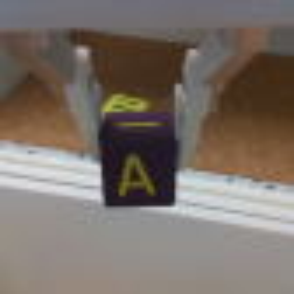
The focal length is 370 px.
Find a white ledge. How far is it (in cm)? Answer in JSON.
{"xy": [229, 194], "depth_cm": 30.7}
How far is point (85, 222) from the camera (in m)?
0.307
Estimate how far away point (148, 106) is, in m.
0.401
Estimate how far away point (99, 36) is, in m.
0.553
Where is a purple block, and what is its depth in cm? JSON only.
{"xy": [141, 159], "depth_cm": 20.3}
